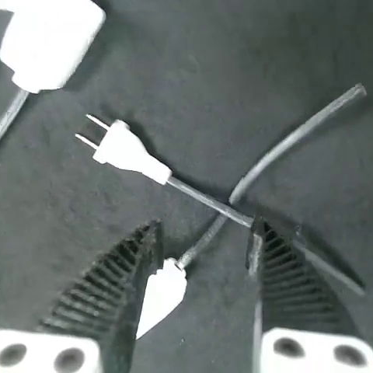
Query: How far from the camera would you say the loose plug @ 119,143 is?
A: 0.090 m B: 0.186 m C: 0.044 m D: 0.382 m
Result: B
Query: Measure the straight-line distance from point 206,16 to the loose plug @ 119,143.
A: 0.077 m B: 0.040 m
Result: A
Query: Is point 83,109 less than 0.09 m from the camera?
A: Yes B: No
Result: B
Query: Would point 39,21 be farther from the viewpoint than point 234,274?
A: Yes B: No
Result: B
Query: Estimate the camera's range to point 320,259.
A: 0.198 m B: 0.091 m
Result: A
Query: Camera-to-point 206,16 range?
A: 0.172 m B: 0.122 m
Result: A
Query: Who's farther from the camera here, point 143,53 or point 6,288?
A: point 143,53 B: point 6,288
Result: B
